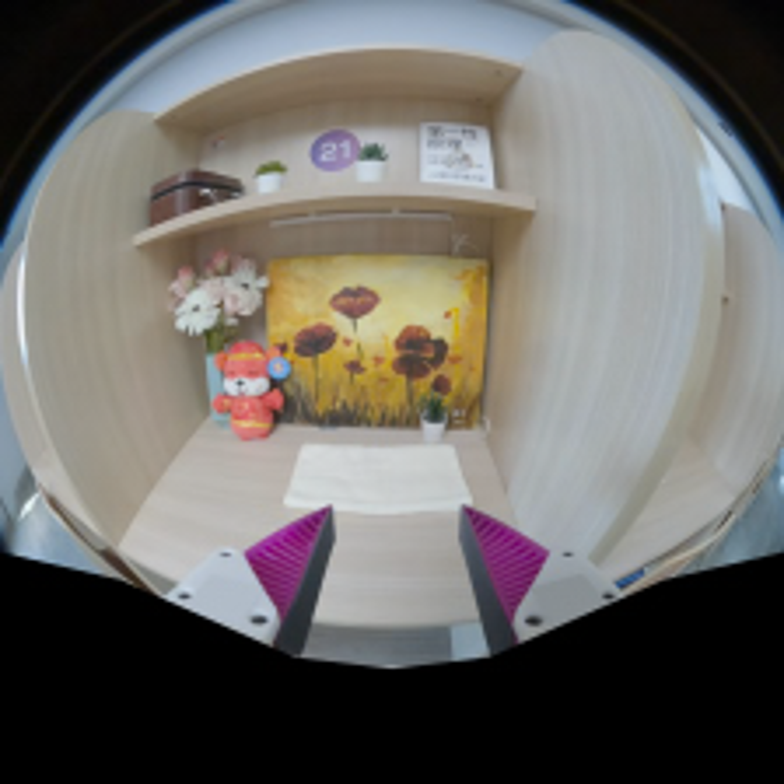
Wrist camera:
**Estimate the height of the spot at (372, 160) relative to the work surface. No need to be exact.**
567 mm

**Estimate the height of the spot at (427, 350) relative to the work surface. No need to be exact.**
186 mm

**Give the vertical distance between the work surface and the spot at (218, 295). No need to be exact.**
336 mm

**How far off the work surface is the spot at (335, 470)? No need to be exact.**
0 mm

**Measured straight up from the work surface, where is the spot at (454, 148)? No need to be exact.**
638 mm

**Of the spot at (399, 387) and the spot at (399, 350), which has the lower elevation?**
the spot at (399, 387)

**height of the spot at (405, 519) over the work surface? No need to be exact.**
0 mm

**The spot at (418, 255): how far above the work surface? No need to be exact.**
387 mm

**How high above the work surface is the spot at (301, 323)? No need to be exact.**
245 mm

